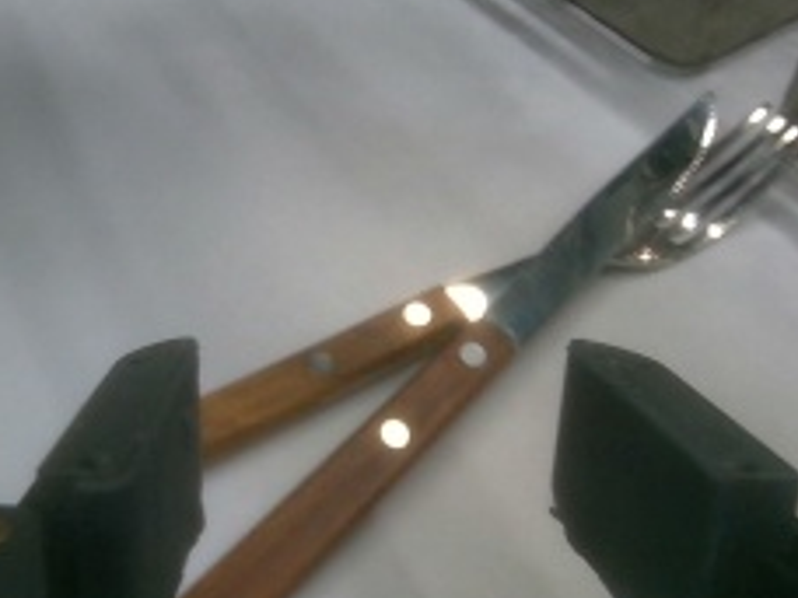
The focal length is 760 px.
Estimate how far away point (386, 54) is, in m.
0.267
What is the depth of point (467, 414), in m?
0.182
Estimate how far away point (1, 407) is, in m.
0.200
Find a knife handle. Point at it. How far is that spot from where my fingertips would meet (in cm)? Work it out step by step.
Where the fingertips would meet: at (370, 387), depth ≈ 11.2 cm
Knife handle: at (246, 585), depth ≈ 15.4 cm
Ahead = object depth − fingertip depth = 15.4 − 11.2 = 4.2 cm
Right of the fingertips ≈ -2.2 cm
Down from the fingertips ≈ 4.3 cm
Distance = √(ahead² + right² + down²) = √(4.2² + (-2.2)² + 4.3²) = 6.4 cm
